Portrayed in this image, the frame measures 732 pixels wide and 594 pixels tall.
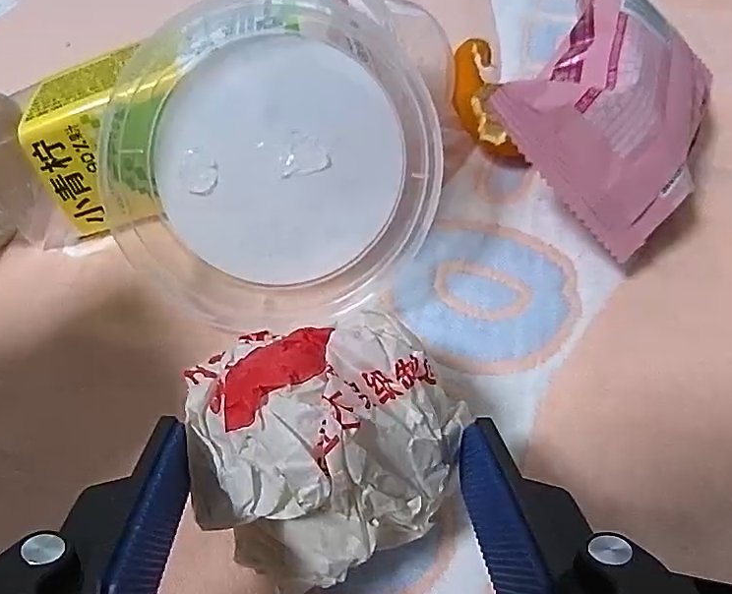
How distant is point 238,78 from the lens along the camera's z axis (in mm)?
163

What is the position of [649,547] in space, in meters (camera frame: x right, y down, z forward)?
(0.067, 0.058, 0.122)

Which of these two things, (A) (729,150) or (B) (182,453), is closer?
(B) (182,453)

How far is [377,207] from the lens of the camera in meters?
0.173

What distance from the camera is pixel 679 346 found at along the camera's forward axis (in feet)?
0.502

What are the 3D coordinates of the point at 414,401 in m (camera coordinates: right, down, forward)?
(0.009, 0.019, 0.110)

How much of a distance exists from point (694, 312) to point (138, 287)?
0.174 metres

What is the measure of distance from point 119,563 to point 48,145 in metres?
0.149

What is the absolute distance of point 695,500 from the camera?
0.415 ft

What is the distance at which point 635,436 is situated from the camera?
140mm

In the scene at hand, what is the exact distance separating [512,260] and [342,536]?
105 millimetres

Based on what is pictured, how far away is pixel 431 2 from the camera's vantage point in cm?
28.9

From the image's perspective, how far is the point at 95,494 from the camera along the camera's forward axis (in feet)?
0.290

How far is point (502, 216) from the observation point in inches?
7.52

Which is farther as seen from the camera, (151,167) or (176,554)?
(151,167)

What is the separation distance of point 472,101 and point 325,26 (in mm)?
56

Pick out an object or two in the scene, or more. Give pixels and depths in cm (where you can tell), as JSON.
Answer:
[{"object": "orange peel", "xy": [474, 107]}, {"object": "yellow-labelled bottle", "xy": [75, 153], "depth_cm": 17.7}, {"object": "clear plastic lid", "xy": [290, 162]}, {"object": "pink wrapper", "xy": [605, 113], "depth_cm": 14.6}, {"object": "crumpled red-and-white paper wrapper", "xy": [321, 438], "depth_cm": 10.1}]
